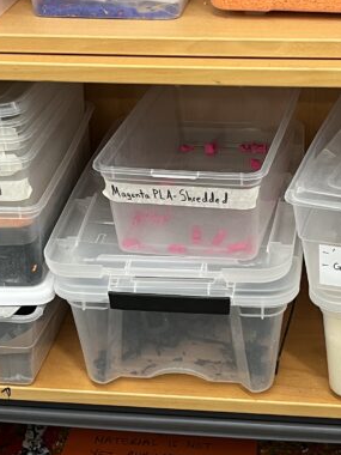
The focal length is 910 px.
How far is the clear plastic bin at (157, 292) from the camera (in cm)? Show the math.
Edges: (47, 269), (302, 269)
Actual size ≈ 30.1 cm
Size in pixels = 302 - 47 = 255 px
Distance from the camera = focal length × actual size / size in pixels = 910 × 30.1 / 255 = 107.4 cm
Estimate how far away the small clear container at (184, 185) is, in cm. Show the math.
Edges: (92, 164), (298, 163)
Actual size ≈ 25.4 cm
Size in pixels = √((298 - 92)² + (164 - 163)²) = 206 px
Distance from the camera = focal length × actual size / size in pixels = 910 × 25.4 / 206 = 112.2 cm
